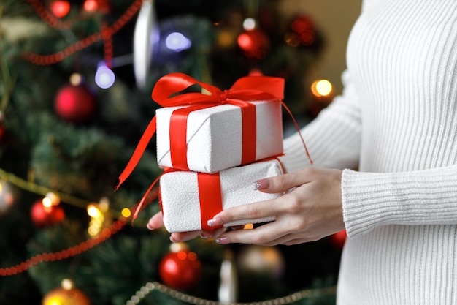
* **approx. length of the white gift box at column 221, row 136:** 13.3 centimeters
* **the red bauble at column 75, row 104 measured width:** 6.3 centimeters
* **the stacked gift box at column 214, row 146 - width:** 14.6 centimeters
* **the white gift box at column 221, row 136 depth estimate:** 82.0 centimeters
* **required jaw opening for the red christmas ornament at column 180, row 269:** 6.4 centimeters
